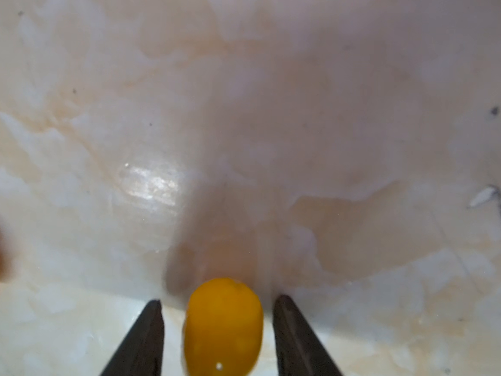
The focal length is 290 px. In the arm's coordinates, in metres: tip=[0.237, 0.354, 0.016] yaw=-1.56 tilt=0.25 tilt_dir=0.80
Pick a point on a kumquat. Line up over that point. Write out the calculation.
Kumquat: pixel (223, 334)
Going straight down, the gripper lands at: (214, 314)
Gap right in the image ≈ 0.005 m
Gap up in the image ≈ 0.008 m (measured in the arm's xy plane; from this camera angle, the point appears below the landing spot)
Image right, in the arm's axes = (cos(yaw), sin(yaw)) = (cos(-1.56), sin(-1.56)) = (0.011, -1.000)
Image up, in the arm's axes = (-sin(yaw), cos(yaw)) = (1.000, 0.011)
Move = gap right × image right + gap up × image up = 0.005 × (0.011, -1.000) + 0.008 × (1.000, 0.011) = (0.008, -0.005) m
Goal = tip + move = (0.237, 0.354) + (0.008, -0.005) = (0.245, 0.349) m
Length of the move = √(0.008² + (-0.005)²) = 0.009 m
Already lined up (within 0.02 m)? 0.009 < 0.02, so yes
